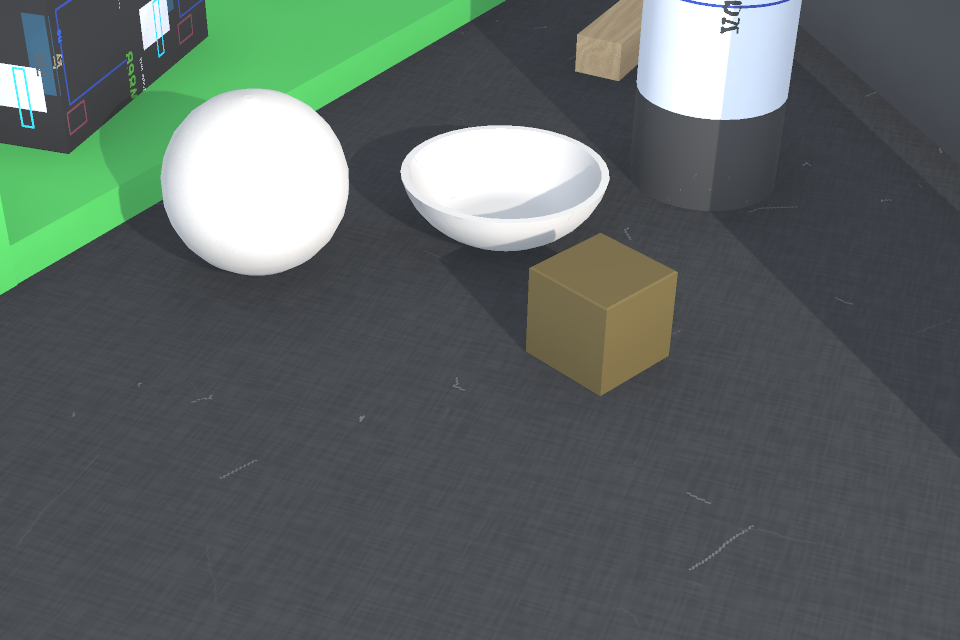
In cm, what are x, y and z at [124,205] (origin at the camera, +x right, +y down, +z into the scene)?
(-13.7, -4.4, 55.7)

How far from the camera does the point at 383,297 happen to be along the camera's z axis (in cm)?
51.8

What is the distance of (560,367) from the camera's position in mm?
479

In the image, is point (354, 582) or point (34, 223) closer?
point (354, 582)

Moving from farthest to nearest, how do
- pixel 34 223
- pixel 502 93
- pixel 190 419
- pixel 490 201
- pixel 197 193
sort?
pixel 502 93
pixel 490 201
pixel 34 223
pixel 197 193
pixel 190 419

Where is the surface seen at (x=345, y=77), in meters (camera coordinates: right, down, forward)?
(-0.061, -0.110, 0.657)

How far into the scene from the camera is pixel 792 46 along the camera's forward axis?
55.3 centimetres

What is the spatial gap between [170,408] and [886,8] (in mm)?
382

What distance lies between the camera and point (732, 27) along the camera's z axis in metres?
0.532

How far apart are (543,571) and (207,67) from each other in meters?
0.334

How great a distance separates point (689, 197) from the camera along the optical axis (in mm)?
573

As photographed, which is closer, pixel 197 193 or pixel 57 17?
pixel 197 193

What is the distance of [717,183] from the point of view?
56.8 centimetres

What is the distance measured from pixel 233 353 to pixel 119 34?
178 millimetres

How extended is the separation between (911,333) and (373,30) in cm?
30.4

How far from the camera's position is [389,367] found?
48.2 cm

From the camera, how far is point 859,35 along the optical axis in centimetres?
68.1
